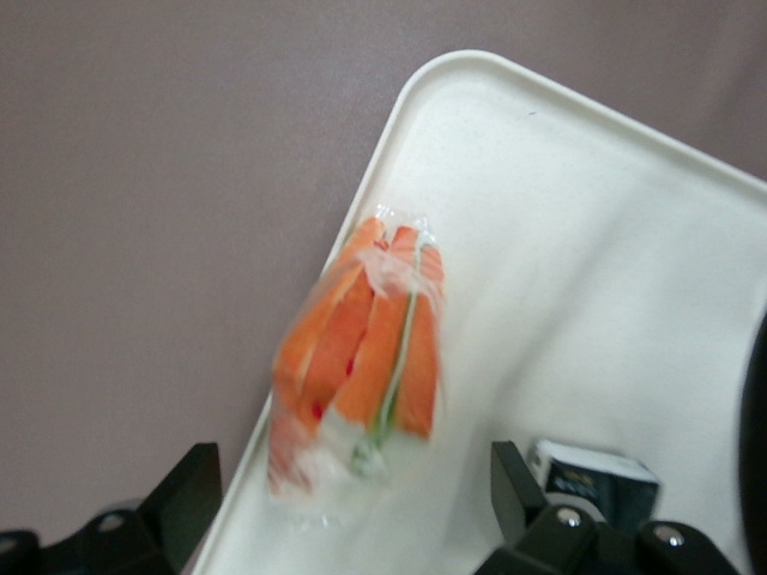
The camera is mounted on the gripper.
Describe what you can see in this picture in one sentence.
A clear plastic packet of orange, stick-like pieces lies on the edge of a white tray on a greyish-brown surface, with a small dark and white box further along and black gripper fingers at the bottom.

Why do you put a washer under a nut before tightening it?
A washer spreads the load over a wider area and protects the surface from damage.

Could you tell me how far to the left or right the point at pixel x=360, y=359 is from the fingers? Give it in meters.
right by 0.001

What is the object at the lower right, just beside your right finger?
It is a small box-like item with a dark side and a white top.

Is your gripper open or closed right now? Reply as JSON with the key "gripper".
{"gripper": "open"}

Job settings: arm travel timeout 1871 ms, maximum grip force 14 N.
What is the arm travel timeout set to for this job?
1871 ms

